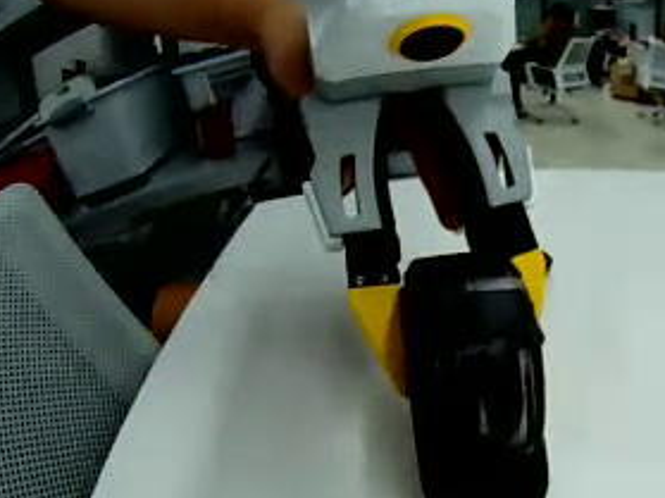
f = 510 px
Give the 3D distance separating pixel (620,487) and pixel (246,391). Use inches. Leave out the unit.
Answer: 7.8
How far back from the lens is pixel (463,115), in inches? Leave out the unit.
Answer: 8.2
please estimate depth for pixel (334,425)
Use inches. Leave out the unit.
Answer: 9.2
